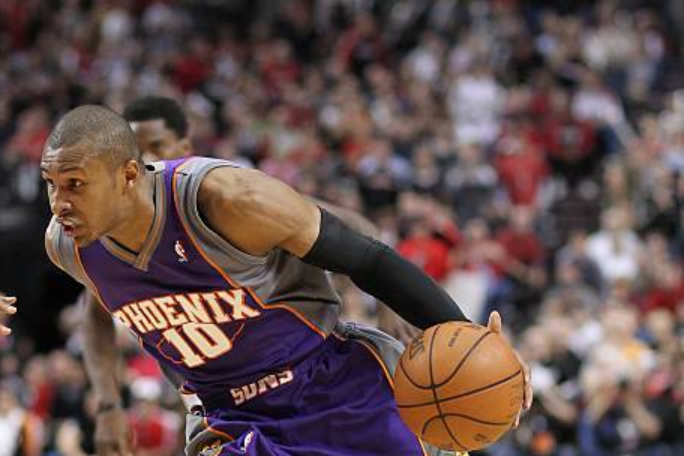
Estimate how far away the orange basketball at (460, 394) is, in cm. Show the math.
Endpoints: (393, 386), (528, 387)
True size ≈ 31.3 cm
Apparent size = √((528 − 393)² + (387 − 386)²) = 135 px
Focal length ≈ 3380 px
Depth = focal length × true size ÷ apparent size = 3380 × 31.3 ÷ 135 = 783.7 cm
